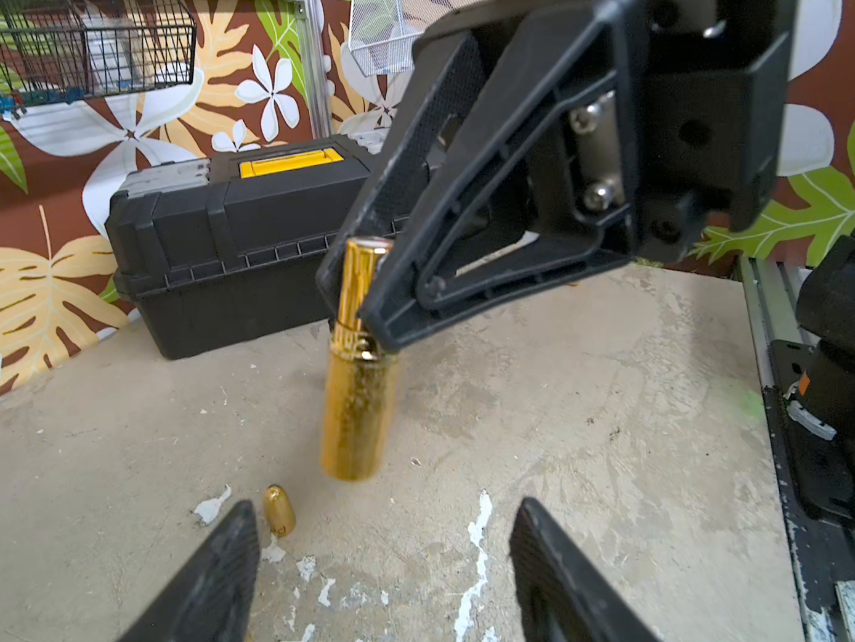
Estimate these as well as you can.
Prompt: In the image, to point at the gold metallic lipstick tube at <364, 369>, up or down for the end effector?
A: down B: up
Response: B

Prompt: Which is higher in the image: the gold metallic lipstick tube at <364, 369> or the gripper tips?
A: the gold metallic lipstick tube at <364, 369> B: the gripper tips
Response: A

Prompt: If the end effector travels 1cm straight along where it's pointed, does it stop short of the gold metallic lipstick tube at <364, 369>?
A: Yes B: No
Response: A

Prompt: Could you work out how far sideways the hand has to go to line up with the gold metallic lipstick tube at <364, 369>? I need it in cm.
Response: Left 0.7cm

